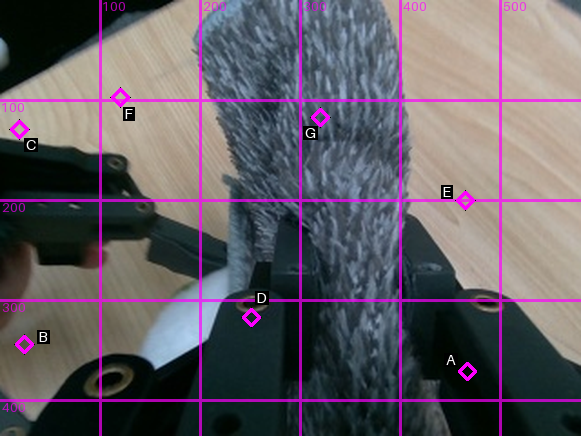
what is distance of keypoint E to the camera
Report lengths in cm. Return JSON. {"estimate_cm": 23.8}
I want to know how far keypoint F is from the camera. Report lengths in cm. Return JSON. {"estimate_cm": 31.8}
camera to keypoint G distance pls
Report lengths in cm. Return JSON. {"estimate_cm": 9.2}
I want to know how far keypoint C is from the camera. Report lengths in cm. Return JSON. {"estimate_cm": 31.9}
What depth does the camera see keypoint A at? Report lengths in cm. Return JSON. {"estimate_cm": 6.2}
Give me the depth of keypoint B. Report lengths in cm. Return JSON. {"estimate_cm": 24.5}
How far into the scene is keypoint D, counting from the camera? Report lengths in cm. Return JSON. {"estimate_cm": 6.8}
